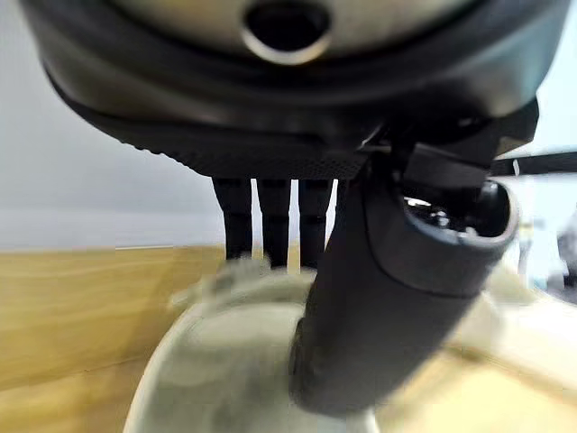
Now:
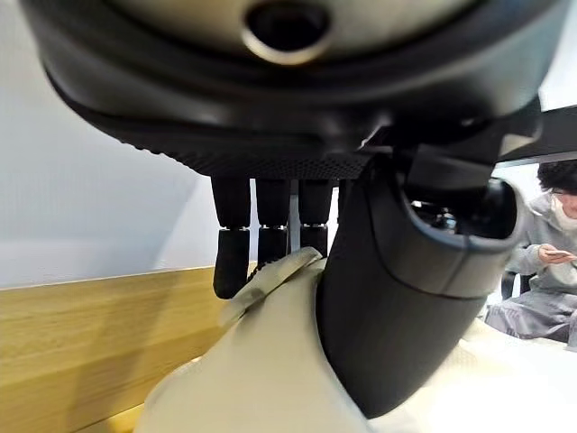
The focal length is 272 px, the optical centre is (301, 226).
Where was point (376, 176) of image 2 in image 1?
on the gripper
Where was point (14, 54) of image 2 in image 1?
hidden
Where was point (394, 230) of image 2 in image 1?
on the gripper
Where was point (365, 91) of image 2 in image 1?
on the gripper
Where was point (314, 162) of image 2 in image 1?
on the gripper
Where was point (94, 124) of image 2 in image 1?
on the gripper
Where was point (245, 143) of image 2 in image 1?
on the gripper
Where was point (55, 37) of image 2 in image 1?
on the gripper
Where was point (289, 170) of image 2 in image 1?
on the gripper
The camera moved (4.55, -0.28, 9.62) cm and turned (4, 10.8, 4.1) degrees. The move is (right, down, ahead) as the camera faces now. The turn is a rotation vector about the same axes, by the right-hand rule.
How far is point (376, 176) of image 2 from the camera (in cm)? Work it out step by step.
In image 1: it moves with the camera, so can't triangulate
Depth by eye ≈ 6.1 cm
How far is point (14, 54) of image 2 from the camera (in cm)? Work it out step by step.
In image 1: hidden, so can't triangulate
Depth by eye ≈ 18.0 cm
